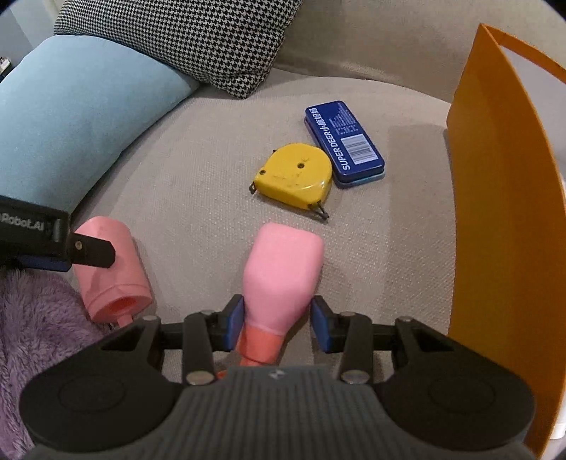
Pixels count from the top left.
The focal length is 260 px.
Measure the straight-line distance from the spot at pixel x=149, y=351 to the spot at pixel x=205, y=232. Give it in cm. Return JSON.
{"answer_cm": 14.6}
I'm trying to figure out if the spot at pixel x=149, y=351 or the spot at pixel x=258, y=208 is closer to the camera. Which? Return JSON.
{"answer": "spot at pixel x=149, y=351"}
10 centimetres: is the spot at pixel x=250, y=237 farther than that from the camera? Return JSON.
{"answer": true}
7.8 centimetres — is the spot at pixel x=88, y=122 closer than that to the camera? Return JSON.
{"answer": false}
Find which of the spot at pixel x=396, y=39 and the spot at pixel x=491, y=273 lies farther from the camera. Return JSON.
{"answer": "spot at pixel x=396, y=39"}
Please tell me the depth of the spot at pixel x=205, y=232 as seen from the camera. Give it in cm. Return JSON.
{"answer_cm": 20.3}
